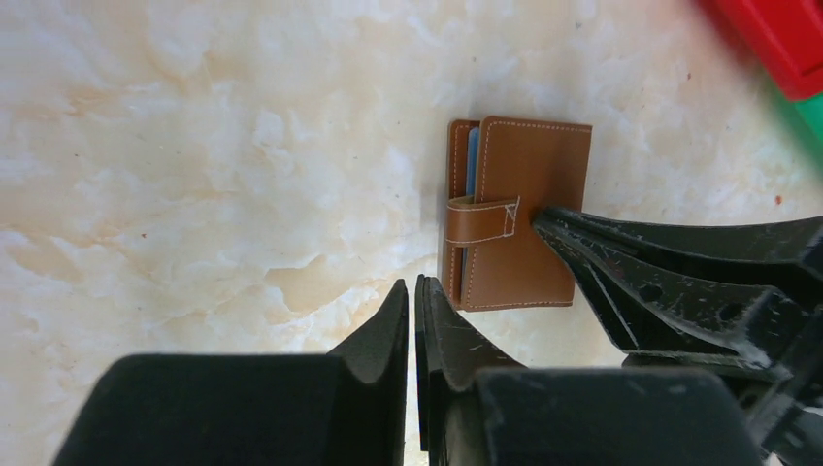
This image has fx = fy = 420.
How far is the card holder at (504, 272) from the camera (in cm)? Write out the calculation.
True size ≈ 10.3 cm
Edges: (509, 307), (520, 119)
Size in pixels = √((520 - 509)² + (307 - 119)²) = 188 px
Depth = focal length × true size / size in pixels = 420 × 10.3 / 188 = 23.0 cm
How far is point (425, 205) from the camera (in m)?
0.224
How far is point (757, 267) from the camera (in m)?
0.135
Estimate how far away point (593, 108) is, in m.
0.239
